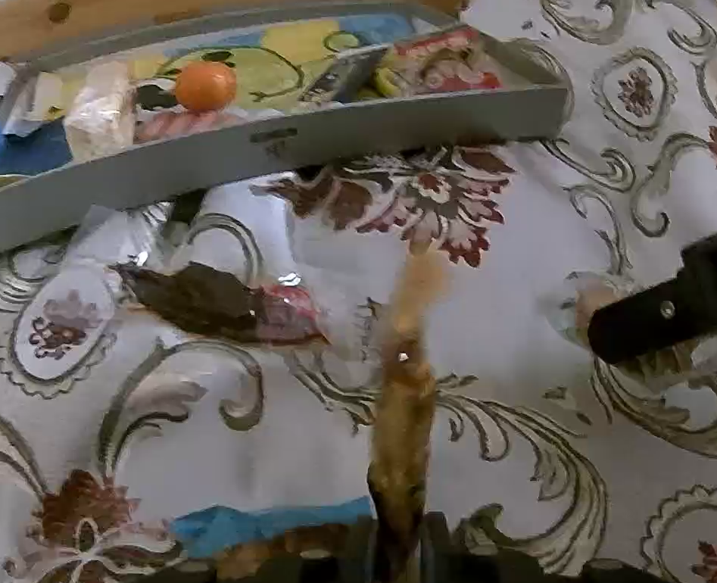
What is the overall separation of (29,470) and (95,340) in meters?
0.060

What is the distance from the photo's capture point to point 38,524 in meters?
0.164

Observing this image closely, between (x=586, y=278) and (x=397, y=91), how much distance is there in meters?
0.172

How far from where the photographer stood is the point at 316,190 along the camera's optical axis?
0.937 feet

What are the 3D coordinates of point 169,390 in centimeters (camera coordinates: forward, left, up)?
(20.3, 7.2, -3.5)

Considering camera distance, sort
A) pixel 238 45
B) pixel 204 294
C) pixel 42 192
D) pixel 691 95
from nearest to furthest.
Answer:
pixel 204 294
pixel 42 192
pixel 691 95
pixel 238 45

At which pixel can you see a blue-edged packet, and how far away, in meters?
[273,524], 0.162 meters

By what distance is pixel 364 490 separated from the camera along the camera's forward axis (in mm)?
192

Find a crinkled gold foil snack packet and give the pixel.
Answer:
(406, 413)

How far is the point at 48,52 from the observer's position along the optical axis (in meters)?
0.413

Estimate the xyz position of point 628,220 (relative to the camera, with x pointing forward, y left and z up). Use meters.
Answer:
(0.300, -0.155, 0.046)

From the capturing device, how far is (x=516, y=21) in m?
0.401

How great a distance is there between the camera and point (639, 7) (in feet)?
1.108

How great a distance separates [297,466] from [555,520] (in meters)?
0.096

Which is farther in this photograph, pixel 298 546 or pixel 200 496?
pixel 200 496

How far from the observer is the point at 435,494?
0.600ft

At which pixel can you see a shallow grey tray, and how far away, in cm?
[258,151], 27.8 cm

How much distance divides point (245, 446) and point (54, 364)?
0.285ft

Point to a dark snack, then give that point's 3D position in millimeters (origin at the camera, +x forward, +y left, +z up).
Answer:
(220,310), at (218, 54, -7)

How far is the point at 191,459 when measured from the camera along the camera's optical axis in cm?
19.6

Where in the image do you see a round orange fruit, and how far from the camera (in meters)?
(205, 87), 0.306 meters

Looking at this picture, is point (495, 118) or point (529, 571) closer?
point (529, 571)
